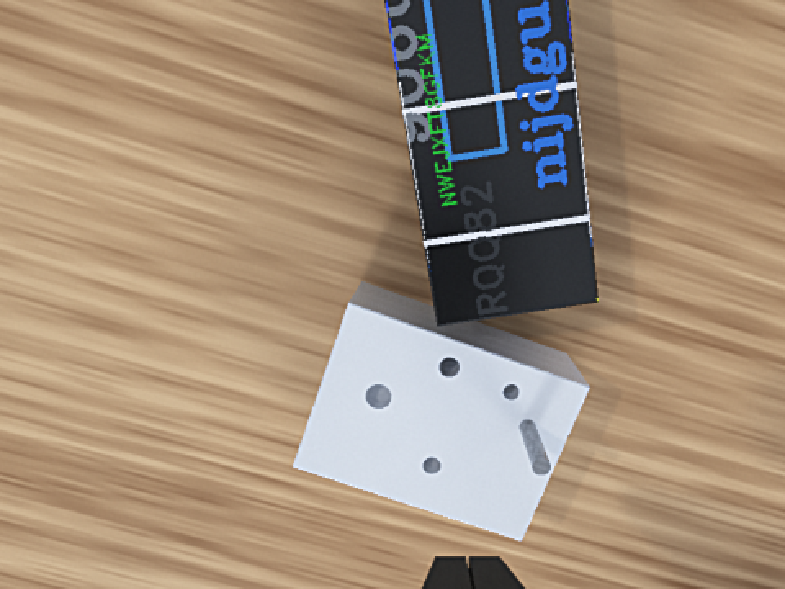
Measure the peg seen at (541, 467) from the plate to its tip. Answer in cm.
3
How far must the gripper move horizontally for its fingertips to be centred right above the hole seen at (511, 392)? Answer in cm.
2
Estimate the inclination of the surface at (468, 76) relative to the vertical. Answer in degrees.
90
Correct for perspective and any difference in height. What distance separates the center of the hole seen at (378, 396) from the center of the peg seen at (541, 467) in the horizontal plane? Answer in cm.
5
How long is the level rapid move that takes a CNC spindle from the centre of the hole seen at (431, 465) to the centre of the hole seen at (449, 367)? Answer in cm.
4
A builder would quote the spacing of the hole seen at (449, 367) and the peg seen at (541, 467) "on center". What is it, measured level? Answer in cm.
3
